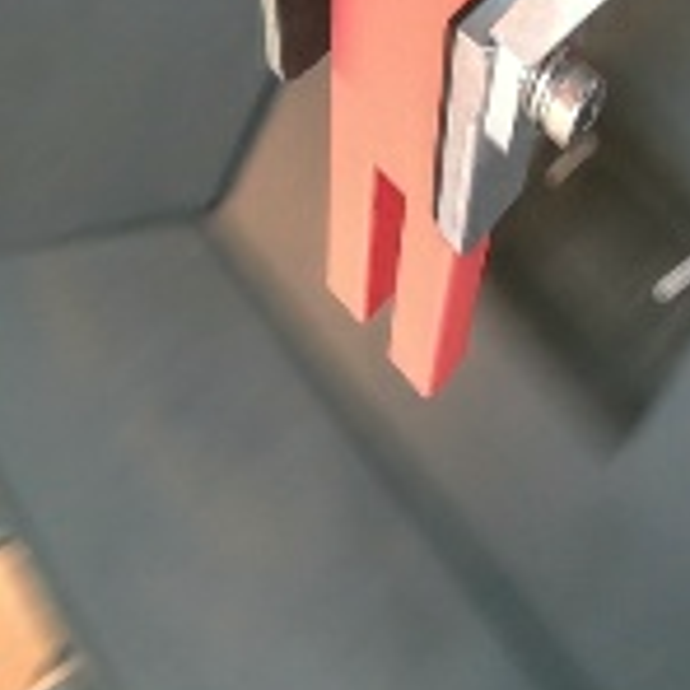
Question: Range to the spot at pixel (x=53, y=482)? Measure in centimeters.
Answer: Maybe 49 centimeters.

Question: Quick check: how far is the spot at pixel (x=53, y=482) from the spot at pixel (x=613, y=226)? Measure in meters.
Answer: 0.38 meters

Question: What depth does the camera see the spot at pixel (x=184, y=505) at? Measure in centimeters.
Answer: About 49 centimeters.

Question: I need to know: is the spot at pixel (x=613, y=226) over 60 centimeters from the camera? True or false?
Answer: false

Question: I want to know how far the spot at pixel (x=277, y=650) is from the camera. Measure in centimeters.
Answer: It's 46 centimeters away.

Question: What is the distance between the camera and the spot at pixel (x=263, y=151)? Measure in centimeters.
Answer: 52 centimeters, roughly.

